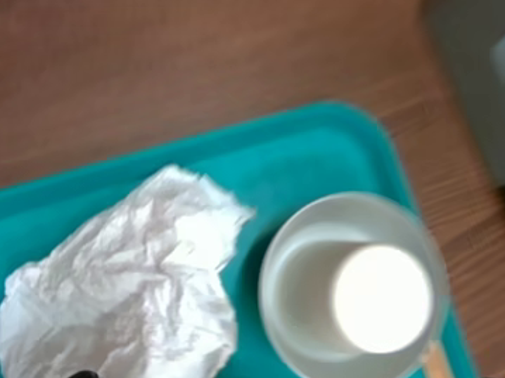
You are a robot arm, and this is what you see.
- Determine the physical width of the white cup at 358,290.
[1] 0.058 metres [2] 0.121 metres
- 1
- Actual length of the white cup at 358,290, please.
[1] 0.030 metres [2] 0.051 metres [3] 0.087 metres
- 3
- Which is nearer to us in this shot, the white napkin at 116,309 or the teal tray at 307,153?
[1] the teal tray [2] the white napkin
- 2
